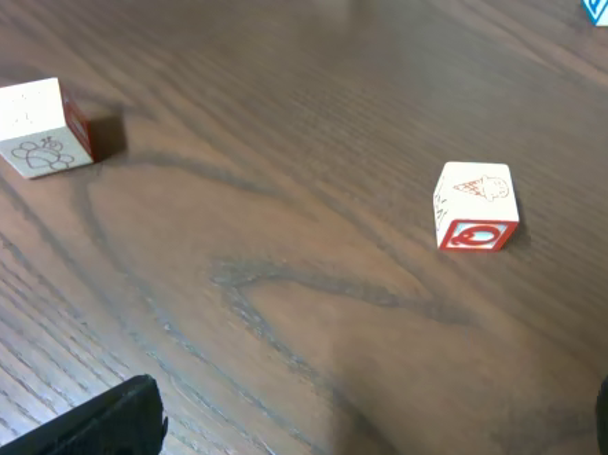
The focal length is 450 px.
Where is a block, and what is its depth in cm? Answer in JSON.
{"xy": [36, 124], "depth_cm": 19.1}
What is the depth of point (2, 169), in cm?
21.1
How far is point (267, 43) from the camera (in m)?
0.27
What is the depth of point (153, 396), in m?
0.10
